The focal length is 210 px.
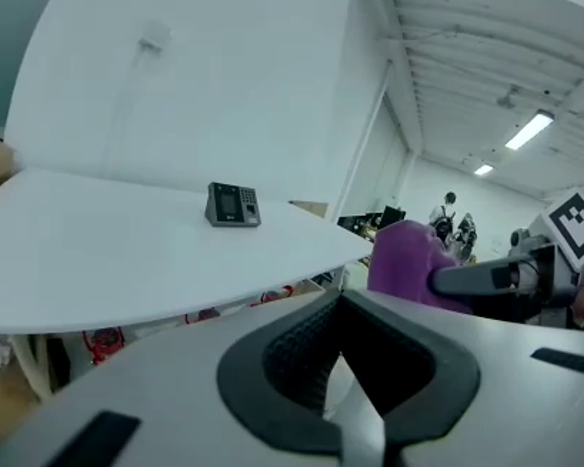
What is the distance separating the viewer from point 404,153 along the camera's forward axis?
4.44 metres

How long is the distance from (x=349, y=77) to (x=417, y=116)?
263.3cm

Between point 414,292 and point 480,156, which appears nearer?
point 414,292

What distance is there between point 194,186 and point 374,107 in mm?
1988

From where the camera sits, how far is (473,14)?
748 mm

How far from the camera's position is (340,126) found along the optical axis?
5.351 feet

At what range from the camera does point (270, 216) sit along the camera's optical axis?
2.877 feet

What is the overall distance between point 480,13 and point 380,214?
389.3cm

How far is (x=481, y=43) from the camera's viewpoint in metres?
0.96

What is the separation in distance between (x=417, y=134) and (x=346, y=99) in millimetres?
3189

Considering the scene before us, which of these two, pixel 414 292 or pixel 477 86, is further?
pixel 477 86

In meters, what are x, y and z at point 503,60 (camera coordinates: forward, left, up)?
(0.977, -1.924, 1.557)

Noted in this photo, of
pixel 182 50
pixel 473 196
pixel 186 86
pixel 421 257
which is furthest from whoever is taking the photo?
pixel 473 196

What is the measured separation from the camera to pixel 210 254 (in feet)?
1.55

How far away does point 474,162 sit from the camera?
337.1 cm

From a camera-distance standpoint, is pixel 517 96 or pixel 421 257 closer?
pixel 421 257

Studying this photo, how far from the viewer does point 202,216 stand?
25.71 inches

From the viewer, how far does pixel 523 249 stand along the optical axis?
0.16 m

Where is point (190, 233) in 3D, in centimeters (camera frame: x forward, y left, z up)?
(53.3, 25.1, -0.5)

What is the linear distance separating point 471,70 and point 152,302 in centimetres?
296.4

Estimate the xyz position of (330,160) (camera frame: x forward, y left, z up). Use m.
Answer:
(1.761, -0.323, 0.628)

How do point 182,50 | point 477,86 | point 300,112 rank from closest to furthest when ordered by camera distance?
point 182,50
point 300,112
point 477,86

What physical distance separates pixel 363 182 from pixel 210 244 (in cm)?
301.4
